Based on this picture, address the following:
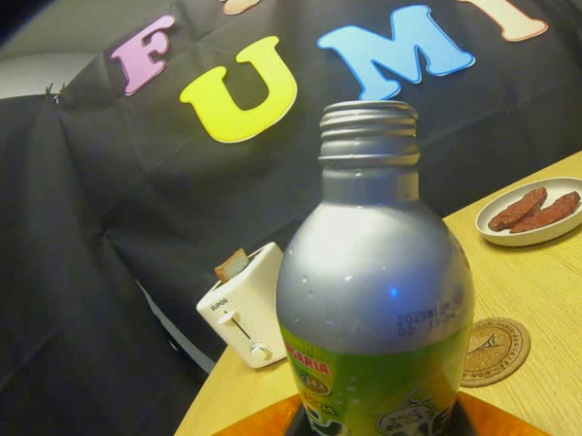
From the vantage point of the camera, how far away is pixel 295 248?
0.309 feet

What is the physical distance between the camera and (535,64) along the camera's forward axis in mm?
586

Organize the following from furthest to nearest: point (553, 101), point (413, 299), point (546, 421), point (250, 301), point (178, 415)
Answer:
point (178, 415)
point (553, 101)
point (250, 301)
point (546, 421)
point (413, 299)

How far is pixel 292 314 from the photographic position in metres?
0.087

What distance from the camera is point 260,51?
2.550ft

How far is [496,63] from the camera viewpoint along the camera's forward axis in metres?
0.624

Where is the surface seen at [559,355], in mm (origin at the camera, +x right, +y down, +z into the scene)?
(219, 127, 171)

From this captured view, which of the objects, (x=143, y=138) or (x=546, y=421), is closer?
(x=546, y=421)

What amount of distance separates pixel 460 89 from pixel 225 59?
0.637m

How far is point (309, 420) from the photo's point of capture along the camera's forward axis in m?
0.111

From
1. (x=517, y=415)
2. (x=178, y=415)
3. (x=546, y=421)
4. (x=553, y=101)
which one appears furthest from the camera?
(x=178, y=415)

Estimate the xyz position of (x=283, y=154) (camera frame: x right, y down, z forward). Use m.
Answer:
(-0.026, -0.182, 0.793)

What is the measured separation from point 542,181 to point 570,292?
344 mm

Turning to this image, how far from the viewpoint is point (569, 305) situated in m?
0.211

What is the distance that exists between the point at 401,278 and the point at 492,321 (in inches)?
11.22

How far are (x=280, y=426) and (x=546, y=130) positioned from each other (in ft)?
2.990

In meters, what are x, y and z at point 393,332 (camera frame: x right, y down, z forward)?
(0.025, 0.033, 0.072)

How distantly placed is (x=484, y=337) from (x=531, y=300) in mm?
76

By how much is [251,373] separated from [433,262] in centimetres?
53.8

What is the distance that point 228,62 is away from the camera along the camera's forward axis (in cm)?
80.1

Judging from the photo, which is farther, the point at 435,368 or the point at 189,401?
the point at 189,401

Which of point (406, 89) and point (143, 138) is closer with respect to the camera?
point (406, 89)

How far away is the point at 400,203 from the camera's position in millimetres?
85
